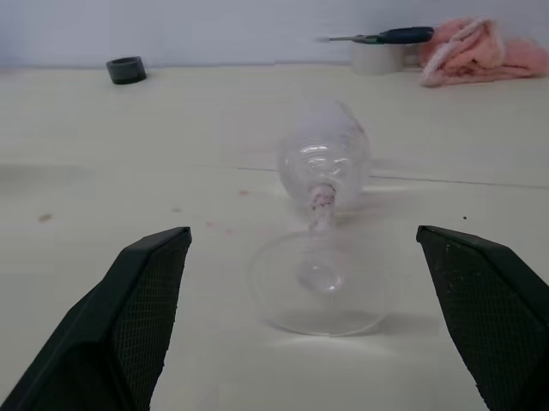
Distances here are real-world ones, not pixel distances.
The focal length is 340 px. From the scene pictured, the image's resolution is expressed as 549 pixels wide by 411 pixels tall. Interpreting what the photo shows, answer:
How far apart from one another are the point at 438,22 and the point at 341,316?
0.512 m

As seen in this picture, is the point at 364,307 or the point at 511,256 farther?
the point at 364,307

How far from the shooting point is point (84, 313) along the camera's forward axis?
2.38 inches

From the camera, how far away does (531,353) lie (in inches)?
2.38

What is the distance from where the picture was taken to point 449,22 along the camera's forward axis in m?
0.484

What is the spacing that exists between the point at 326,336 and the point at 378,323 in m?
0.026

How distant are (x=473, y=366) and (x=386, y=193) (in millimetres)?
181

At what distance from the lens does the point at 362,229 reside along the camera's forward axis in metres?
0.215

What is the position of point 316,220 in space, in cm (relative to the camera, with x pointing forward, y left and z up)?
(21.9, -3.1, -0.8)

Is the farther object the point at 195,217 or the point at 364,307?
the point at 195,217

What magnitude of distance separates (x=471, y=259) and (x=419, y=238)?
0.025 metres

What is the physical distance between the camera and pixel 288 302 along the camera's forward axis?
179 millimetres

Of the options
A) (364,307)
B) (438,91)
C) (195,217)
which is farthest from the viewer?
(438,91)

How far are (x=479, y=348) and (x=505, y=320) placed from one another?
0.038 ft

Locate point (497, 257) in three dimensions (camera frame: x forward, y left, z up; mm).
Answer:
(73, -50, -11)

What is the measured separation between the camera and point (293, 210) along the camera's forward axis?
24.0 centimetres

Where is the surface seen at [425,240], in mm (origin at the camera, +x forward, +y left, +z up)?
(98, -46, -10)

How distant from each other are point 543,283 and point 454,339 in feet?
0.087

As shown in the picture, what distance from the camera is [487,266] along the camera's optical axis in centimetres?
7.2

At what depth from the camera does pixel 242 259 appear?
0.676 feet

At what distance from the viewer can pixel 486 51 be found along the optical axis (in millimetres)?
435

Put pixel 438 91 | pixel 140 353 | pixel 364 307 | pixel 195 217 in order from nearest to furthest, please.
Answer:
1. pixel 140 353
2. pixel 364 307
3. pixel 195 217
4. pixel 438 91

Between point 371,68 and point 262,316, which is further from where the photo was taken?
point 371,68
